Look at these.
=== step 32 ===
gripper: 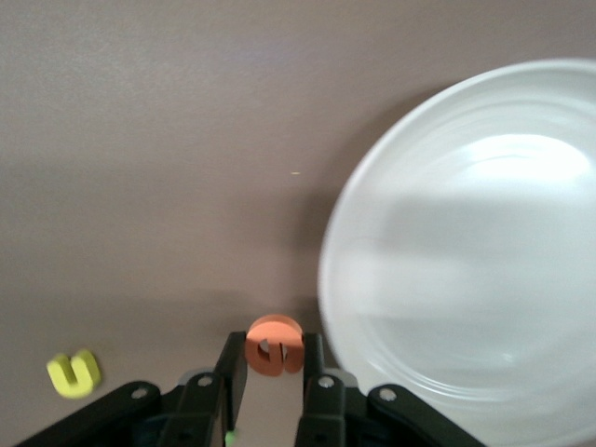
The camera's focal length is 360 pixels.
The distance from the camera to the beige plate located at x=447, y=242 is 191 mm.
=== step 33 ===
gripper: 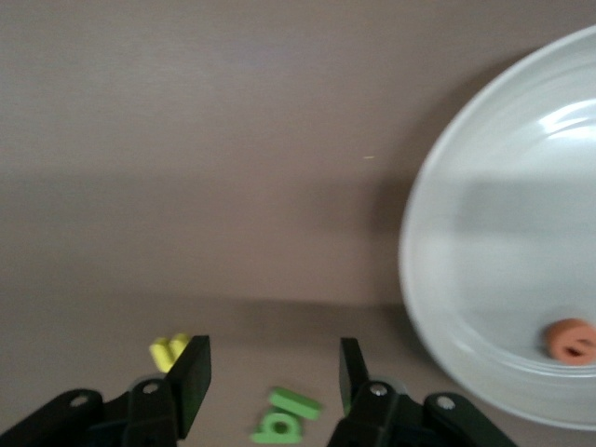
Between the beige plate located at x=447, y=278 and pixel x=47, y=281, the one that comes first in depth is the beige plate located at x=447, y=278.
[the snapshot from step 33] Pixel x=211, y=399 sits 241 mm from the camera.
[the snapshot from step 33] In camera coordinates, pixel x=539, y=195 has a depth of 183 mm.
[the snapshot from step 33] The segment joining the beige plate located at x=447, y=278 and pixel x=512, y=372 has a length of 67 mm.
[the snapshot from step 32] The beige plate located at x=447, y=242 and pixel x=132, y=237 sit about 169 mm from each other.
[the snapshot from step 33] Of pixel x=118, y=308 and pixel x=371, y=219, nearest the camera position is pixel x=371, y=219.
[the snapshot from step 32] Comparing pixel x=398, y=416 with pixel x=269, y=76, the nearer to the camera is pixel x=398, y=416.
